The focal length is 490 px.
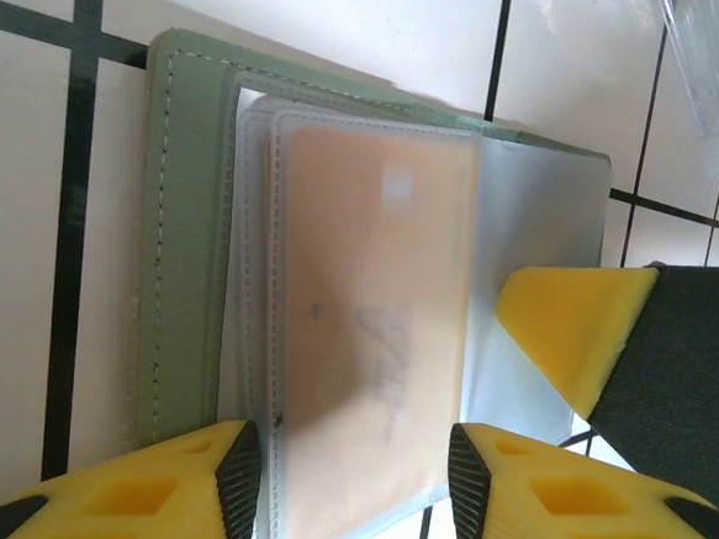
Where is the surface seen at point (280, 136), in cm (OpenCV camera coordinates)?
(-1.5, -2.4, 8.9)

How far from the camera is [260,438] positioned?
9.8cm

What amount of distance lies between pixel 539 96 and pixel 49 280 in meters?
0.138

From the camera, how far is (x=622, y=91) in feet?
0.587

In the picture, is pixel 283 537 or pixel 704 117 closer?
pixel 283 537

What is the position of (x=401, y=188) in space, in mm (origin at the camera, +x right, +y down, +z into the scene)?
(9, -18, 109)

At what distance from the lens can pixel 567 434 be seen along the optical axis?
179 mm

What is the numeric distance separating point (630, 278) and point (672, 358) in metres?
0.018

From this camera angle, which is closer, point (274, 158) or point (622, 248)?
point (274, 158)

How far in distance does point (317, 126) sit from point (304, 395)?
0.176 feet

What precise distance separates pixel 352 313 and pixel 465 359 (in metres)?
0.047

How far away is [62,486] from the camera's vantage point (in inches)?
2.55

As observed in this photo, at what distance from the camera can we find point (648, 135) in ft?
0.647

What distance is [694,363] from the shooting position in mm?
96

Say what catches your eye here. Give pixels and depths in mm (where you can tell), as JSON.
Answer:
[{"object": "tan-orange card", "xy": [375, 313], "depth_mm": 109}, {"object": "grey-green wallet", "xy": [184, 239], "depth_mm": 86}, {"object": "clear sleeve", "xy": [529, 215]}]

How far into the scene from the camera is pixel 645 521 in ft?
0.193

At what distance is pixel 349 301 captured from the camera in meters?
0.104
